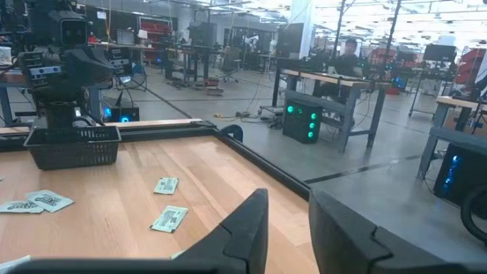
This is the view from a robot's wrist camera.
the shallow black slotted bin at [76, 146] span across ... 74 millimetres
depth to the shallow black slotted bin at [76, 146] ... 525 millimetres
